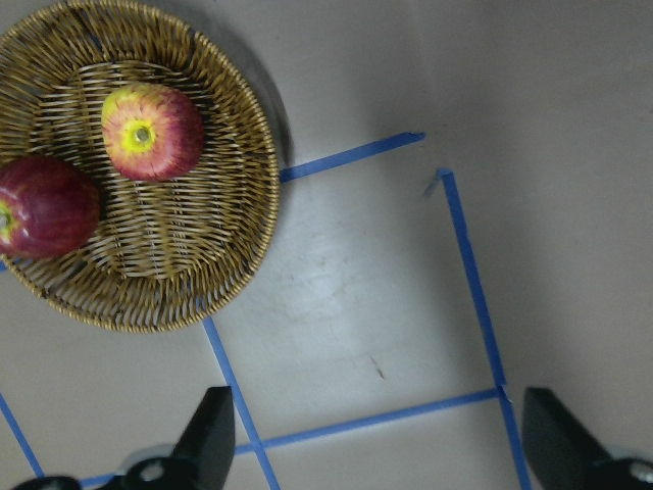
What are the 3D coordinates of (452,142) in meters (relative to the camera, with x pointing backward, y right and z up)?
(-0.375, 0.098, 0.083)

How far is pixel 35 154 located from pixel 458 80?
1.073 feet

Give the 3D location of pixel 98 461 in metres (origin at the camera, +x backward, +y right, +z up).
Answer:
(-0.476, -0.233, -0.217)

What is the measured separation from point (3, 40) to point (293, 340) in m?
0.321

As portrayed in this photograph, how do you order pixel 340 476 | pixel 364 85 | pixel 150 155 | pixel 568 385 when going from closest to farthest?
1. pixel 150 155
2. pixel 364 85
3. pixel 568 385
4. pixel 340 476

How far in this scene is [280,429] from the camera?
1.486 feet

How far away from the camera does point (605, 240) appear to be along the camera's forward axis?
1.268 ft

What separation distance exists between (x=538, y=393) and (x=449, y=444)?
1.120ft

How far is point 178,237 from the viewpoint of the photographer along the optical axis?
1.327 ft

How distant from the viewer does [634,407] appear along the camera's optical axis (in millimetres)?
423

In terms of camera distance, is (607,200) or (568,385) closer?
(607,200)

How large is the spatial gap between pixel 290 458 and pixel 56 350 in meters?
0.245

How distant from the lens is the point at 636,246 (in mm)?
386

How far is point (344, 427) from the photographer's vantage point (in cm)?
44.8

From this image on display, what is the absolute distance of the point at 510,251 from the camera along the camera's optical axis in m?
0.395

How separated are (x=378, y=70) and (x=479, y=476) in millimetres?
380

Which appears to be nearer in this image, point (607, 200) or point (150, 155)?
point (150, 155)

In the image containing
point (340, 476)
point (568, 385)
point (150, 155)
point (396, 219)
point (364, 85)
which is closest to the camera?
point (150, 155)

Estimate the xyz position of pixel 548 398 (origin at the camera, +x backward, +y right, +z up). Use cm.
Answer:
(-13.6, 6.3, -4.4)

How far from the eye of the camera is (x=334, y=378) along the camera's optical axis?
1.429 ft

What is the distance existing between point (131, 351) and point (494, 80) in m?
0.392

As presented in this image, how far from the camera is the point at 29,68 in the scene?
14.18 inches

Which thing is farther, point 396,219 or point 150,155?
point 396,219
